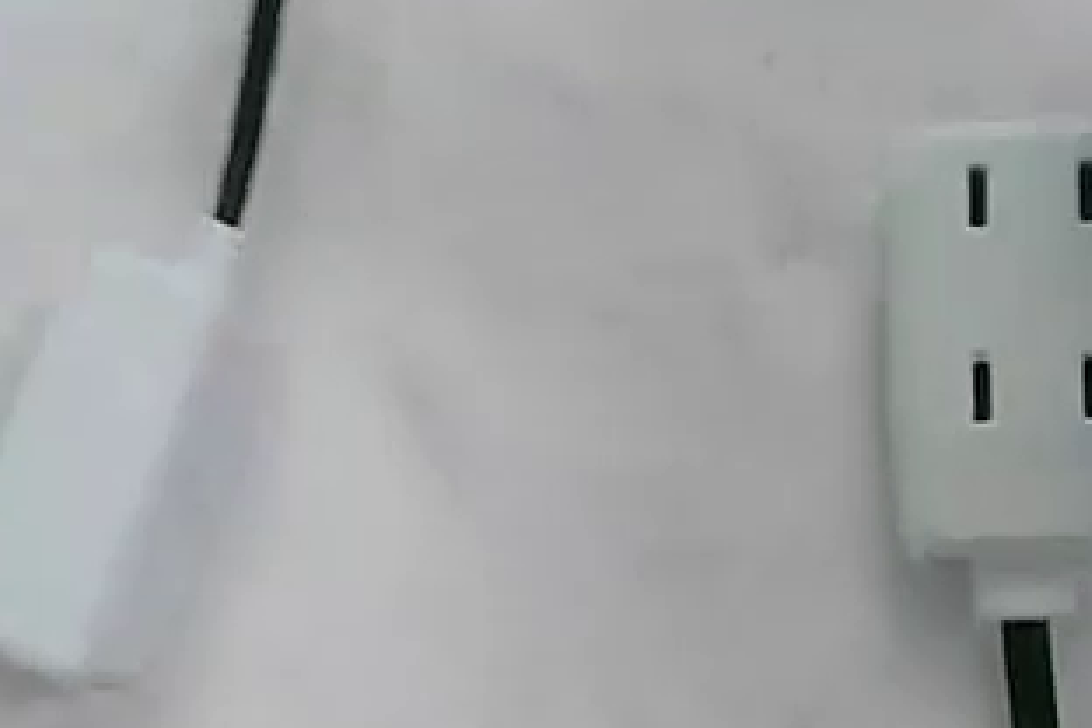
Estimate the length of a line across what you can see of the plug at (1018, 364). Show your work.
Physical span ~ 5.9 cm
Edge pixels: (1013, 126), (1024, 616)
Span in the image = sqrt((1024 - 1013)**2 + (616 - 126)**2) = 490 px
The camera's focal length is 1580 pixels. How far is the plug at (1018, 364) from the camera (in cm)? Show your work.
Distance = focal length * physical span / span in the image = 1580 * 5.9 / 490 = 19.0 cm
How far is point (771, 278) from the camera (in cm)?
20.1
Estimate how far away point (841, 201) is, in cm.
20.0
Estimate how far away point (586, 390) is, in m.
0.203
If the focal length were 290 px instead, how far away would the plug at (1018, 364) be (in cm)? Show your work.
Distance = focal length * physical span / span in the image = 290 * 5.9 / 490 = 3.5 cm
